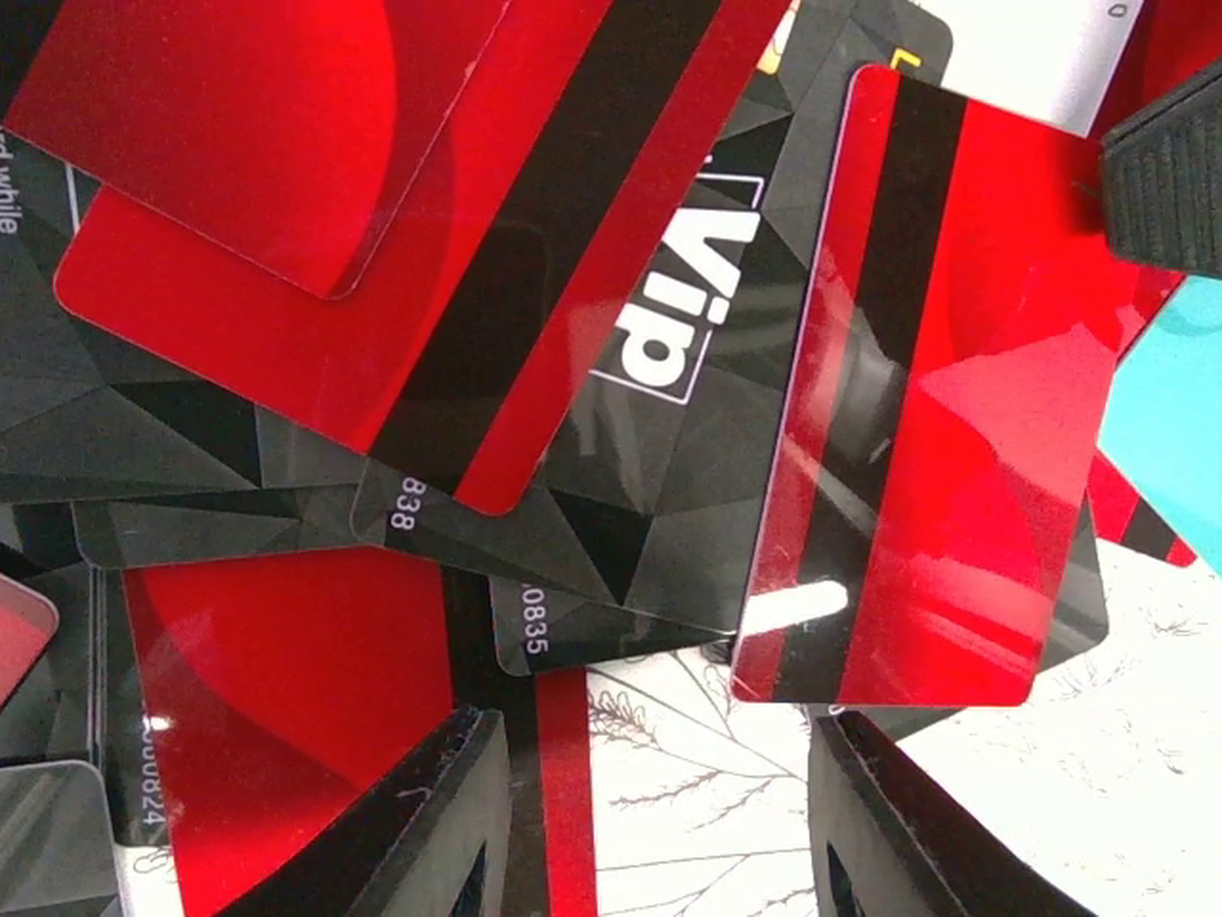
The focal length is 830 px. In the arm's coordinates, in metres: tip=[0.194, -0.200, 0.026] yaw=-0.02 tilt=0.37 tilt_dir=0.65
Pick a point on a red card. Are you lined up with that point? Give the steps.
Red card: pixel (252, 113)
Spot straight below the gripper: (618, 674)
Gap right in the picture ≈ -0.039 m
Gap up in the picture ≈ 0.071 m
Picture right, in the arm's axes = (cos(yaw), sin(yaw)) = (cos(-0.02), sin(-0.02)) = (1.000, -0.020)
Picture up, in the arm's axes = (-sin(yaw), cos(yaw)) = (0.020, 1.000)
Move = gap right × picture right + gap up × picture up = -0.039 × (1.000, -0.020) + 0.071 × (0.020, 1.000) = (-0.038, 0.072) m
Target = tip + move = (0.194, -0.200) + (-0.038, 0.072) = (0.156, -0.128) m
Distance to move = √((-0.038)² + 0.072²) = 0.081 m
Lined up (within 0.02 m)? 0.081 ≥ 0.02, so no
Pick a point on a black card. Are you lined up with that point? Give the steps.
Black card: pixel (39, 415)
Spot straight below the gripper: (618, 674)
Gap right in the picture ≈ -0.064 m
Gap up in the picture ≈ 0.041 m
Picture right, in the arm's axes = (cos(yaw), sin(yaw)) = (cos(-0.02), sin(-0.02)) = (1.000, -0.020)
Picture up, in the arm's axes = (-sin(yaw), cos(yaw)) = (0.020, 1.000)
Move = gap right × picture right + gap up × picture up = -0.064 × (1.000, -0.020) + 0.041 × (0.020, 1.000) = (-0.063, 0.042) m
Target = tip + move = (0.194, -0.200) + (-0.063, 0.042) = (0.131, -0.158) m
Distance to move = √((-0.063)² + 0.042²) = 0.076 m
Lined up (within 0.02 m)? 0.076 ≥ 0.02, so no
